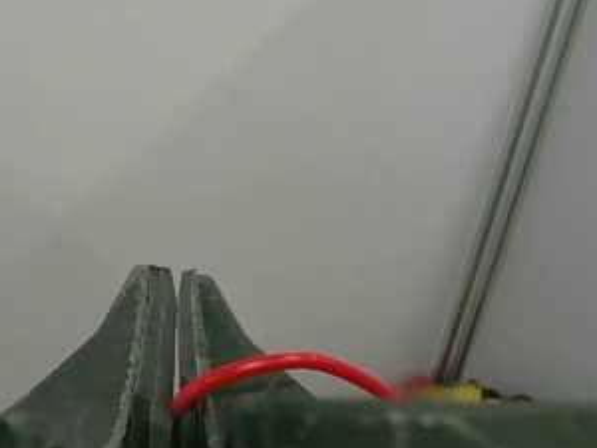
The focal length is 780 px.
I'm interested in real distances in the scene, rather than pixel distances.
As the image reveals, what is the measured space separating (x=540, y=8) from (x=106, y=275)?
0.563 meters

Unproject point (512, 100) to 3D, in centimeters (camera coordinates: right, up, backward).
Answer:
(24.8, 14.6, -95.2)

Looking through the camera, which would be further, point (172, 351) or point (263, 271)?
point (263, 271)

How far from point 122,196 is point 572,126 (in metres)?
0.528

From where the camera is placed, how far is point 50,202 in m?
0.685

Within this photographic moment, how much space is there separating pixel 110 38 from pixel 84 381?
601 mm

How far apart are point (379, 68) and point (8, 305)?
1.444ft

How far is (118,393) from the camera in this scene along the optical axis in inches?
3.26

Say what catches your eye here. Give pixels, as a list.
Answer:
- red wire (279, 361)

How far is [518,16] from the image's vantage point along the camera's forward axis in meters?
0.892

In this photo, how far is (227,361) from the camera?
0.097m

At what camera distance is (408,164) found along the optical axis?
910mm

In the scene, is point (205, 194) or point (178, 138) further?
point (205, 194)

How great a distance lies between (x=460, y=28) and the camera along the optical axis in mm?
856

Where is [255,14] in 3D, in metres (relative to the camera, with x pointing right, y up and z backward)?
(-0.040, 0.192, -0.712)

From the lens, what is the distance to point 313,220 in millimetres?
872

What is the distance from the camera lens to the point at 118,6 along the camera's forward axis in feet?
2.083

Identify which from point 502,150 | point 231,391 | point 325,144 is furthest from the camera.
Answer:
point 502,150
